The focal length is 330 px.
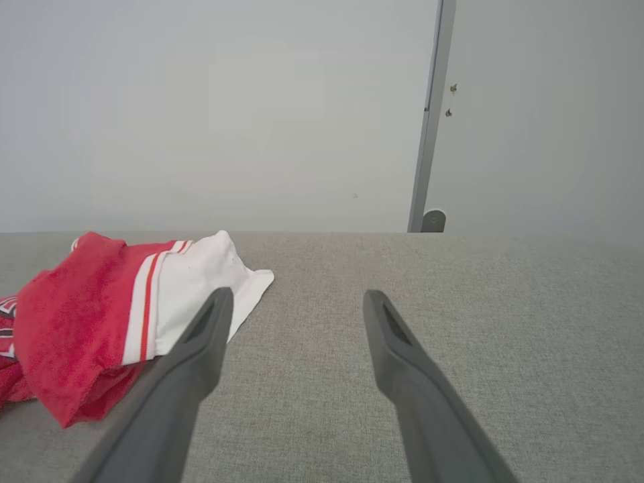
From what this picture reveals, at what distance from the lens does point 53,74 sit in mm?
493

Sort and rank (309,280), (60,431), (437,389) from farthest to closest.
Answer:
(309,280)
(60,431)
(437,389)

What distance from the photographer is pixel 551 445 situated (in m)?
0.194

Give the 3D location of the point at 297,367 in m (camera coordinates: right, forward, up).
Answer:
(-0.018, 0.239, -0.090)

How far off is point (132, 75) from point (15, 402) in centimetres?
47.6

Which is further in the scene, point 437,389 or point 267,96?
point 267,96

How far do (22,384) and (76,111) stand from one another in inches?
19.93

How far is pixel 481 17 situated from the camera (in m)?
0.488

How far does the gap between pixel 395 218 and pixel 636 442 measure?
45.7 centimetres

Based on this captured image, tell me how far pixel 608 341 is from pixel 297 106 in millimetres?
462

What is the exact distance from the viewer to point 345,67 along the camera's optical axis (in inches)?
19.25

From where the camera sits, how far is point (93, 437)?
19.7 centimetres

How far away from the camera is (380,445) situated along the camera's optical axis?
19.6cm

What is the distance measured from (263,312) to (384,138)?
1.228ft

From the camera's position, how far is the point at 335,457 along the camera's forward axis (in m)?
0.191

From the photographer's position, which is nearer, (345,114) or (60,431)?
(60,431)

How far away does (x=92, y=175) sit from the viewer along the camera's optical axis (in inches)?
23.14

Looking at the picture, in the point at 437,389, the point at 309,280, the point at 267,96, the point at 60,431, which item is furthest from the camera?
the point at 267,96

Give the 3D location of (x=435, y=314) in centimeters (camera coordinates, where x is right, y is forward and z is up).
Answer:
(9.1, 28.0, -5.9)

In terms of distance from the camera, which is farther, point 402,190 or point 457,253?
point 402,190

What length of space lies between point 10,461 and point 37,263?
0.861ft

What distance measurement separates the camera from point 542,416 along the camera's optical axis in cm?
20.7

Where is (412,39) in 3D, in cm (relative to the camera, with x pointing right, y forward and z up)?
(12.5, 46.8, 27.9)
